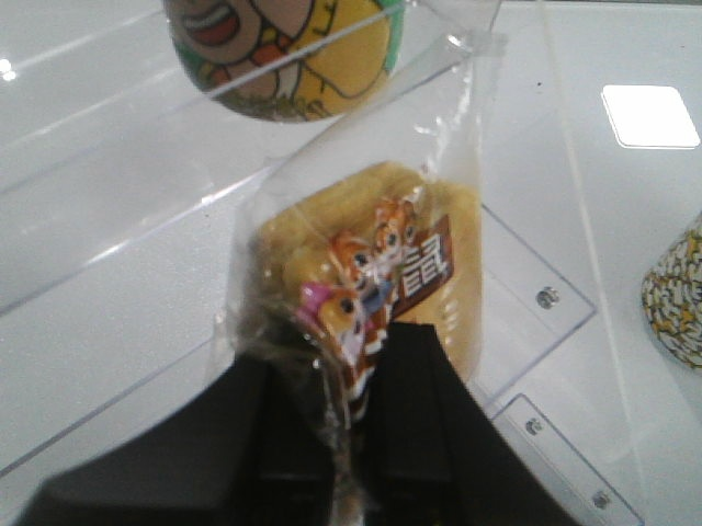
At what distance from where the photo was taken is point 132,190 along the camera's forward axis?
1.212 ft

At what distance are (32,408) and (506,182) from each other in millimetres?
333

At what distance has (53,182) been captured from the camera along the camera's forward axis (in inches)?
14.55

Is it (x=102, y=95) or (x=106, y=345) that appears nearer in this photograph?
(x=106, y=345)

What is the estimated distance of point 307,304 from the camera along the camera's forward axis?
92mm

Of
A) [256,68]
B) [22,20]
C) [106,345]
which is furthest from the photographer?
[22,20]

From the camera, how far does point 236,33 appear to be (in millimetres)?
126

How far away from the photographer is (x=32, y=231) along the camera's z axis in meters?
0.35

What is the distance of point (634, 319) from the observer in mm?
343

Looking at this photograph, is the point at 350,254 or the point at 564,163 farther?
the point at 564,163

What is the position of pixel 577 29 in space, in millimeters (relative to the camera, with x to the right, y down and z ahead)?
(210, -196, 506)

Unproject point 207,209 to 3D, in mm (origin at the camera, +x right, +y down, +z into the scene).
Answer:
(-97, -20, 363)

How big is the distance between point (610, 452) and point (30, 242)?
1.201 ft

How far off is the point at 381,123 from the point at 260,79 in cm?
5.1

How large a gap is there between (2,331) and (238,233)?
143 millimetres

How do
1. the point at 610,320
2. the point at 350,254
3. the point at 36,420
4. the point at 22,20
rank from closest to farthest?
the point at 350,254, the point at 36,420, the point at 610,320, the point at 22,20

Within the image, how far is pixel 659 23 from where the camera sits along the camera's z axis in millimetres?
514

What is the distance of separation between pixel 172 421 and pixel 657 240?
383 millimetres

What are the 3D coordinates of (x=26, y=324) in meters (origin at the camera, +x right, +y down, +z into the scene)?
(-0.187, 0.050, 0.312)

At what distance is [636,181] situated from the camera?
406mm

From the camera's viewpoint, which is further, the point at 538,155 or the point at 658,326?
the point at 538,155

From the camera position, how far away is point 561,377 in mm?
320

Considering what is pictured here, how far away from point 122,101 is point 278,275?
374mm
